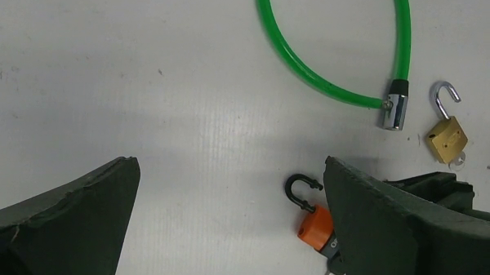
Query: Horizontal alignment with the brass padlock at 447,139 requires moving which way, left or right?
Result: right
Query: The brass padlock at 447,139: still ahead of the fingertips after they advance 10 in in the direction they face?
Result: Nope.
